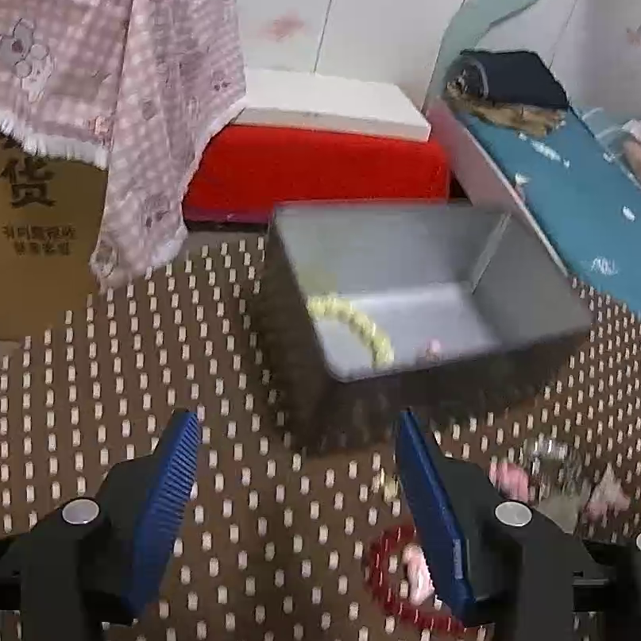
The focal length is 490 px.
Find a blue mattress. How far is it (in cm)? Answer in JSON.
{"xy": [592, 210], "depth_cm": 104.5}
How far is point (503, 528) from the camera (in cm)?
6.8
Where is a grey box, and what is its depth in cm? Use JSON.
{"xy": [464, 278], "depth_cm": 30.2}
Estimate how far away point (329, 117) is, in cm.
119.1
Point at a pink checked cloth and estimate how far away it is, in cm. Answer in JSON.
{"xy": [80, 31], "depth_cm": 52.9}
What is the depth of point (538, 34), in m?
1.33
